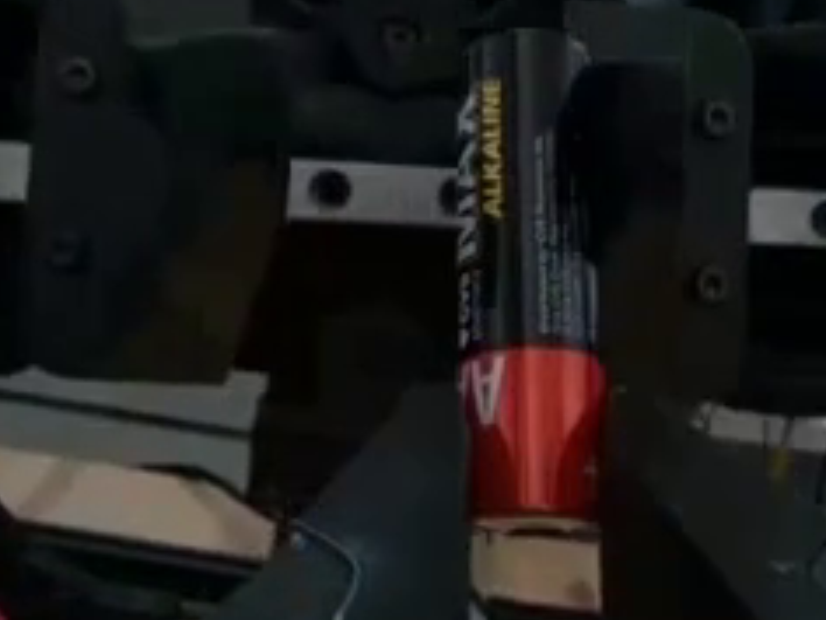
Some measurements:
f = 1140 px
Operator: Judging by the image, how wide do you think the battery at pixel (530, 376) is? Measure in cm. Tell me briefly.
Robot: It measures about 1.2 centimetres.
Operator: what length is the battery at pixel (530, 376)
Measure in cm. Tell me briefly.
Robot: Looks like 4.8 centimetres.
